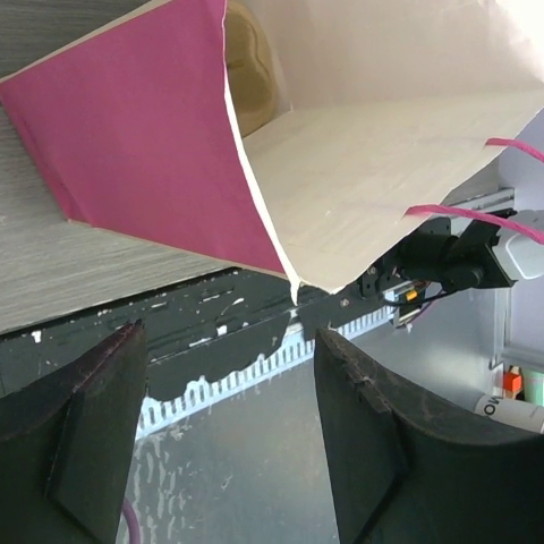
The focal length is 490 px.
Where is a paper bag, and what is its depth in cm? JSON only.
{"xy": [411, 78], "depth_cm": 33.1}
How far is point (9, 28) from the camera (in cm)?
33.9
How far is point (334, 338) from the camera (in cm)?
12.8
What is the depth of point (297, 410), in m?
0.573
